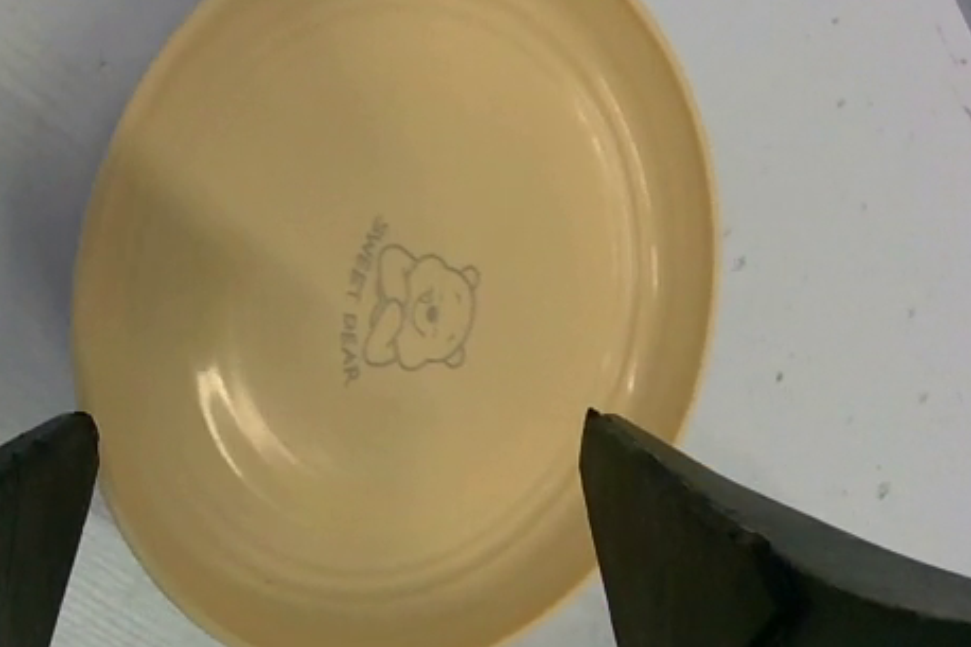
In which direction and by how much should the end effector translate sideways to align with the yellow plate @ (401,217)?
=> Right 16mm.
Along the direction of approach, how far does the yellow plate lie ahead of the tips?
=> 90mm.
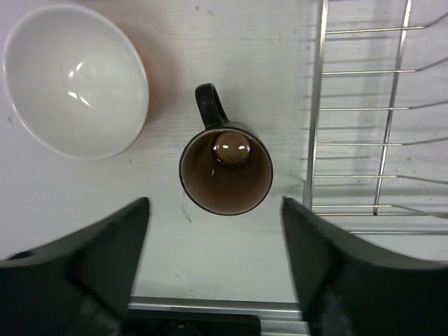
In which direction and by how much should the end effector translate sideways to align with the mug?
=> Right 7mm.
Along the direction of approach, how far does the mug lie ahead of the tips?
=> 94mm.
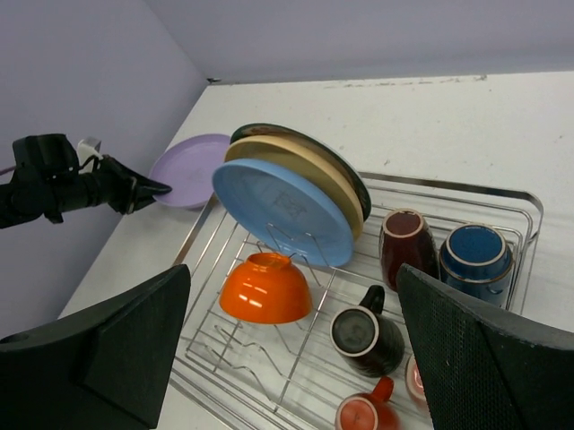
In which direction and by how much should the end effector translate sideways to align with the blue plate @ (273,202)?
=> Left 24mm.
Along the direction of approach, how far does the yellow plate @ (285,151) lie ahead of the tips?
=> 209mm.
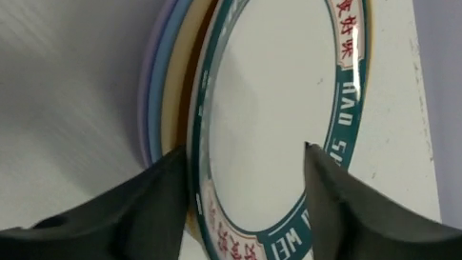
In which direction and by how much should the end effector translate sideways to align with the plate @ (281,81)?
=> Right 18mm.
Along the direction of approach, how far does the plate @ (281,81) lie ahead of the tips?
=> 80mm.
